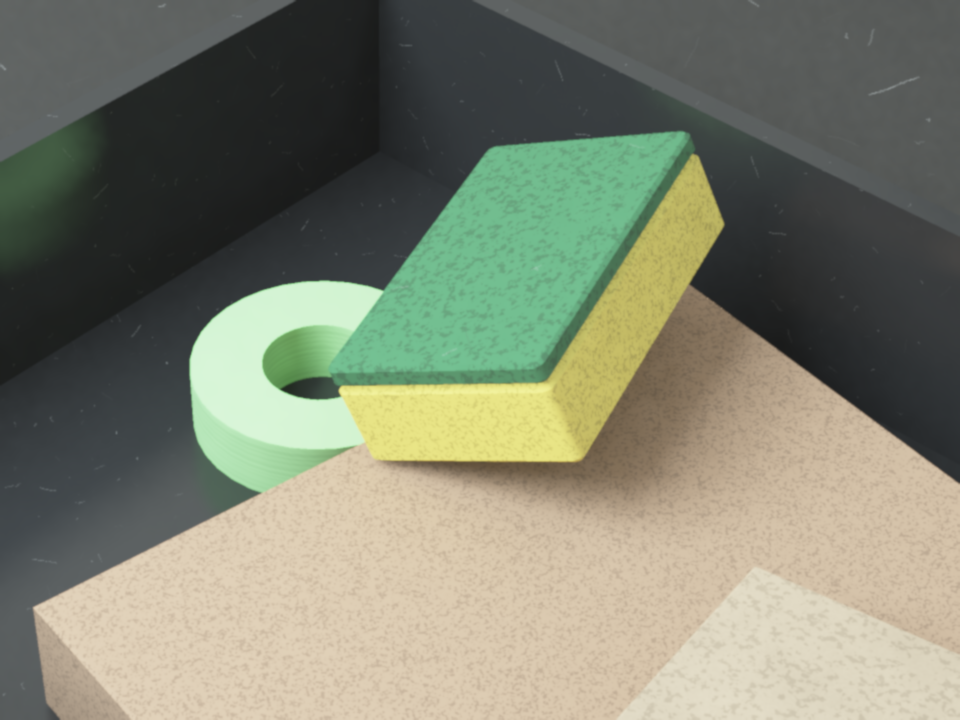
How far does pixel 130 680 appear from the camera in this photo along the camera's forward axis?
0.536m

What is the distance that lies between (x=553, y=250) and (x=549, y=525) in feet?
0.222

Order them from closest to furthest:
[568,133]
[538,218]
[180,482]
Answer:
[538,218], [180,482], [568,133]

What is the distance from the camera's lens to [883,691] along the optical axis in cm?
49.8

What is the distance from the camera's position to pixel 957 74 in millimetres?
804

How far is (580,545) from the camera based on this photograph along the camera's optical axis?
572 millimetres

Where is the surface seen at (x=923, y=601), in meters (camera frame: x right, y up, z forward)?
(0.105, -0.057, 0.561)

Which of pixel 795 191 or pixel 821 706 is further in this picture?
pixel 795 191

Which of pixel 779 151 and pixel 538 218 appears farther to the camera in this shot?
pixel 779 151

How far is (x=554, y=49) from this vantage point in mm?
678

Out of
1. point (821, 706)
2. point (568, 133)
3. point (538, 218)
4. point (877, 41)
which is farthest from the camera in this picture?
point (877, 41)

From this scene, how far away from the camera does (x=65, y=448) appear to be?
2.120 ft

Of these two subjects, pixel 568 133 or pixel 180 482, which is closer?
pixel 180 482

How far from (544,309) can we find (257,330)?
123mm

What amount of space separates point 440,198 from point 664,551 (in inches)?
7.91

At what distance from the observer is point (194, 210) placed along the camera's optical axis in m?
0.697

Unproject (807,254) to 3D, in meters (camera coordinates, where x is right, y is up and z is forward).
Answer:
(0.090, 0.029, 0.650)

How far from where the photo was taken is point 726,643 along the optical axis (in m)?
0.506

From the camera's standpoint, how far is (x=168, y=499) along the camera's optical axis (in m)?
0.632

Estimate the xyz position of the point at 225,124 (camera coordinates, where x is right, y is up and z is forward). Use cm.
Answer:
(-7.4, 6.9, 69.0)

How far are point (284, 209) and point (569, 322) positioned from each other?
19.8 cm

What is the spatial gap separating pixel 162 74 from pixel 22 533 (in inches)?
5.30

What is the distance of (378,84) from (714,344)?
0.165 m
